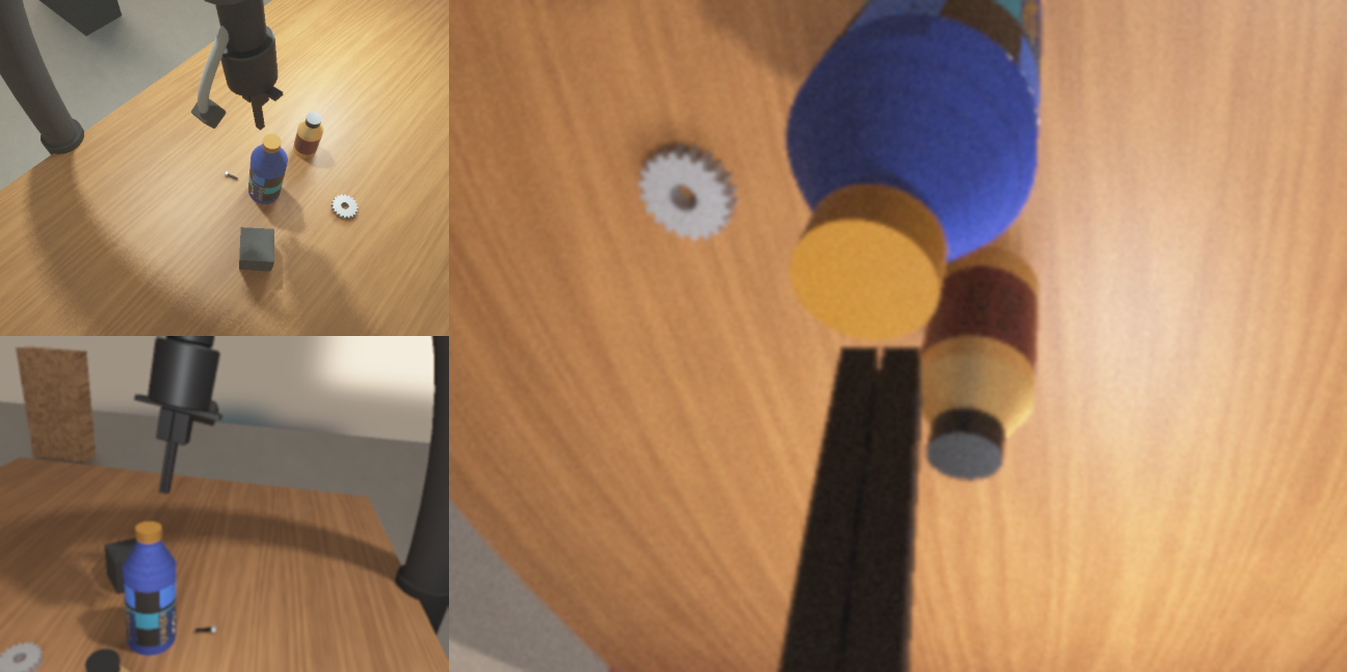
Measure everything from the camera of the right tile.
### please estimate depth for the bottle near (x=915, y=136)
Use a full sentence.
From the lens, the bottle near (x=915, y=136) is about 149 mm away.

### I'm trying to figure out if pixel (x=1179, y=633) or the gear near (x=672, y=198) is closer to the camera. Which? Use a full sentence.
Of pixel (x=1179, y=633) and the gear near (x=672, y=198), the camera is closer to the gear near (x=672, y=198).

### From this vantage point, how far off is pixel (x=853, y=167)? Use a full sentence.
The camera is separated from pixel (x=853, y=167) by 149 mm.

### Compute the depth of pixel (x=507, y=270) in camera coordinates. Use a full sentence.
The estimated depth of pixel (x=507, y=270) from the camera is 417 mm.

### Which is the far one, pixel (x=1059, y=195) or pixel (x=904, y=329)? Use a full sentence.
Between pixel (x=1059, y=195) and pixel (x=904, y=329), the object deeper in the scene is pixel (x=1059, y=195).

